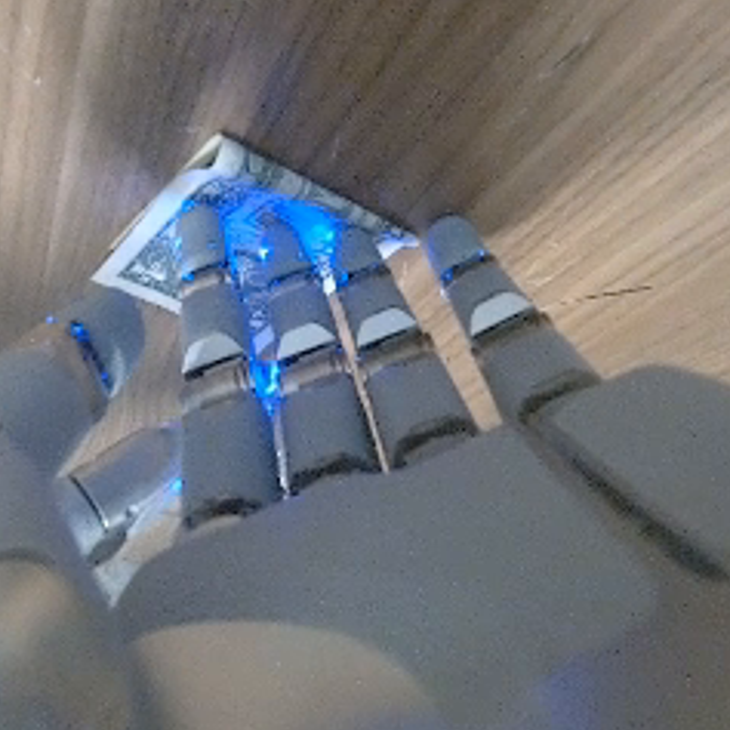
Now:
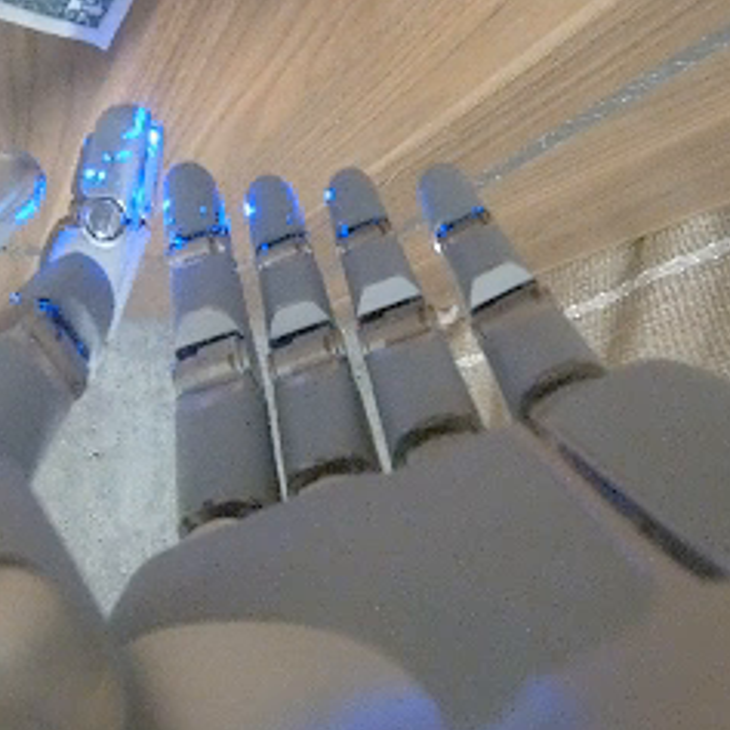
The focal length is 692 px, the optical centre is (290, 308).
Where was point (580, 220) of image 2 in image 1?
out of view
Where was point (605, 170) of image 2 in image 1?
out of view
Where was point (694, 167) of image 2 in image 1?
out of view
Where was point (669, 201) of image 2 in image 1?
out of view
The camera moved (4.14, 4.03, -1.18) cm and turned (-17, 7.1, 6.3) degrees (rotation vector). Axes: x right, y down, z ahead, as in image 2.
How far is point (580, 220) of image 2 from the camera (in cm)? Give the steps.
In image 1: out of view, so can't triangulate
Depth by eye ≈ 58.1 cm
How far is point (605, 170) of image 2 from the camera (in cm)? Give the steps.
In image 1: out of view, so can't triangulate
Depth by eye ≈ 47.1 cm
